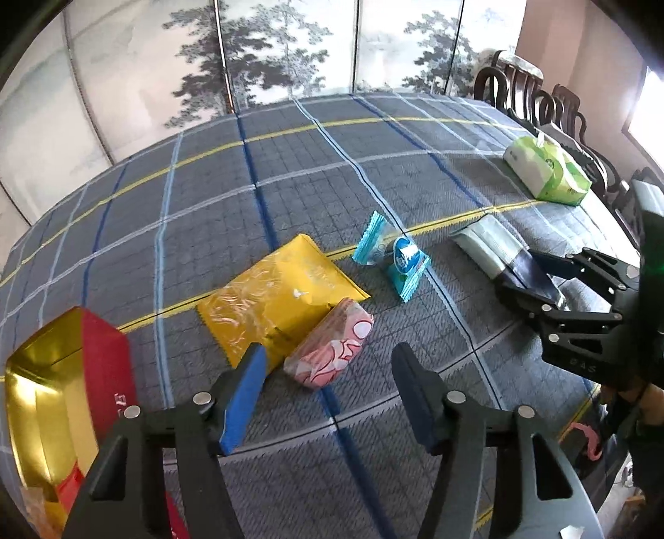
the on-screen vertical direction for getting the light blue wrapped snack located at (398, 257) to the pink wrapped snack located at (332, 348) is down
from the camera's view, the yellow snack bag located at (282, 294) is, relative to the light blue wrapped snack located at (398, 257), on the left.
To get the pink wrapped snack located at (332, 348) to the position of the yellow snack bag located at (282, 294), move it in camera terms 3.0 cm to the left, 2.5 cm up and 2.9 cm forward.
